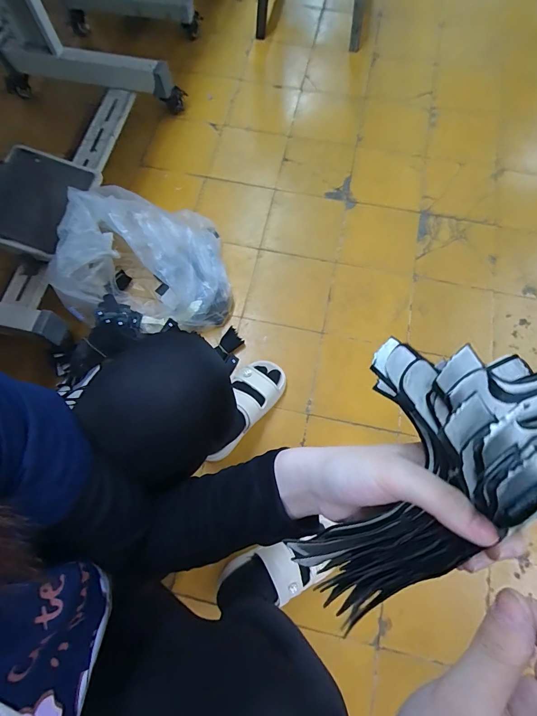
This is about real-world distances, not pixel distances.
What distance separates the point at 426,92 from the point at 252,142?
52.9 centimetres

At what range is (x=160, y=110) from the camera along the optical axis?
3.211ft

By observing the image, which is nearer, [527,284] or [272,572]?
[272,572]

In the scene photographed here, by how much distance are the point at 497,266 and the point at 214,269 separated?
27.18 inches

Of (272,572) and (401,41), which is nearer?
(272,572)

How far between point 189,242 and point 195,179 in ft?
1.001

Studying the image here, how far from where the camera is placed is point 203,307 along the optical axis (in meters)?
0.785

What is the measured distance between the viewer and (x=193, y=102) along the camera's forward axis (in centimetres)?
100.0

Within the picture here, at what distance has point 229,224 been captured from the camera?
0.913 meters

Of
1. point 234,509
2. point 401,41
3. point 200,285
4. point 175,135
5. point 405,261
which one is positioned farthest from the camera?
point 401,41

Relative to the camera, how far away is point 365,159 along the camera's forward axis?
0.988 meters

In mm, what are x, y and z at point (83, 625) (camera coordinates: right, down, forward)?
(-141, 205, 271)

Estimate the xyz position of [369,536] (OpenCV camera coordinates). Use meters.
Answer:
(0.069, 0.122, 0.241)

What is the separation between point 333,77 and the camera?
1.037 m

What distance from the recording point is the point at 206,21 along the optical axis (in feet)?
3.451

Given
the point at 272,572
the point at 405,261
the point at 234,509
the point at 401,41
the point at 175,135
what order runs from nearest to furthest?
the point at 234,509 < the point at 272,572 < the point at 405,261 < the point at 175,135 < the point at 401,41

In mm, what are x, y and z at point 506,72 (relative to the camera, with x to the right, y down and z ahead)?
(727, -871, 1080)

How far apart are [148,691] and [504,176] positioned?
126.3cm

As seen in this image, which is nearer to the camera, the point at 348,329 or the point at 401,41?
the point at 348,329

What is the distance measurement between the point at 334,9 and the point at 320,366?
1.211 meters

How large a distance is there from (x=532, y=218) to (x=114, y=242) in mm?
1038

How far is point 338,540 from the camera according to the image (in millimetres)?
253

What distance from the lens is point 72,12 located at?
1.059 m
